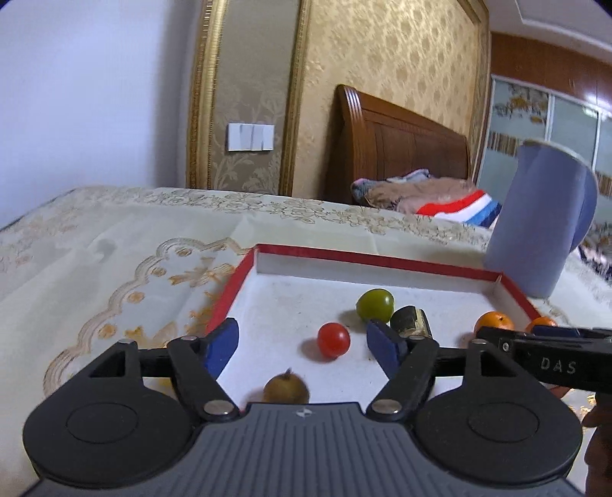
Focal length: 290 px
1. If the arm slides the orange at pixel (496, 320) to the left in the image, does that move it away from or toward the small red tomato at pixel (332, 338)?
toward
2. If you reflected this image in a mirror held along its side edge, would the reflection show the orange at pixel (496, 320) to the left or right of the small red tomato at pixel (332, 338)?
left
